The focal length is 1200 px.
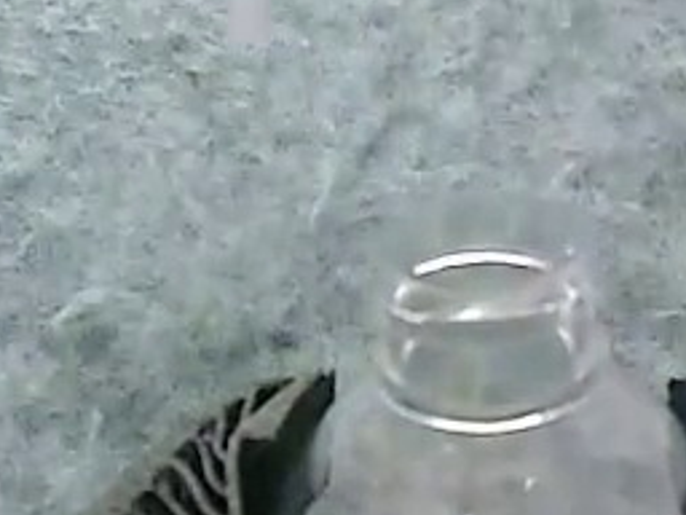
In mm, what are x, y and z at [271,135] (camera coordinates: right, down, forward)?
(-14, -25, 252)

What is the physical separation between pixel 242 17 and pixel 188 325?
0.076m

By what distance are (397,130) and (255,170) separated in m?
0.030

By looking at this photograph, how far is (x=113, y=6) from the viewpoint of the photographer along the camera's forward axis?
270mm

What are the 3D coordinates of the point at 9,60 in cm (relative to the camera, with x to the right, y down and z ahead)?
(-6.7, -4.1, 26.1)

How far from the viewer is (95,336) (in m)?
0.227

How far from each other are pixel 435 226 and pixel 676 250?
4.9 centimetres

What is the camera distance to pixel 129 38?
26.5 cm

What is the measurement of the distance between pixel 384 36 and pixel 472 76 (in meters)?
0.022

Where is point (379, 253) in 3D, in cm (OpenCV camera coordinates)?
(0.7, -0.1, 23.7)

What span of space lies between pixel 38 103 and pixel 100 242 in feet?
0.120

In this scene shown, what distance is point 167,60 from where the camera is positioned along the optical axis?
0.262 meters

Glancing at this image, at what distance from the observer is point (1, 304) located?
23.1 cm

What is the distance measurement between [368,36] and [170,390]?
9.1 centimetres

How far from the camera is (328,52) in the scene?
264 mm

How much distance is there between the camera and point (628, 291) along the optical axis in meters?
0.233

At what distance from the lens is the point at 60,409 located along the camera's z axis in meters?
0.220

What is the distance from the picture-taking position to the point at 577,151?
25.1 centimetres
